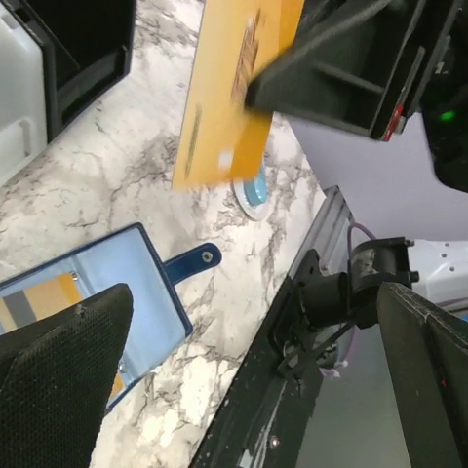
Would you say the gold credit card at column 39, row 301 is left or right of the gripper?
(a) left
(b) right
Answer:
(a)
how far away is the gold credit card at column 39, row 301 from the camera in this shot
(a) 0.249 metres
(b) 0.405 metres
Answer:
(a)
